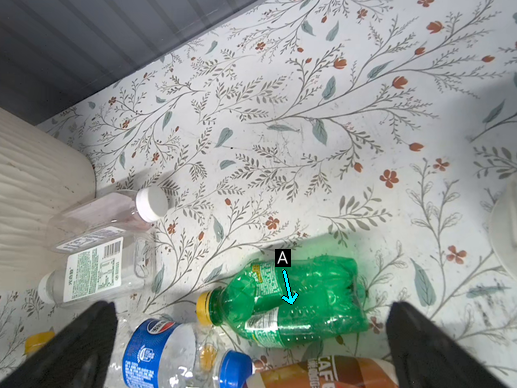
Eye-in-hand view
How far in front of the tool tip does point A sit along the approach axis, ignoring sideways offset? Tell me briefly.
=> Still 0.096 meters.
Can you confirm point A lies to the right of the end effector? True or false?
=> true
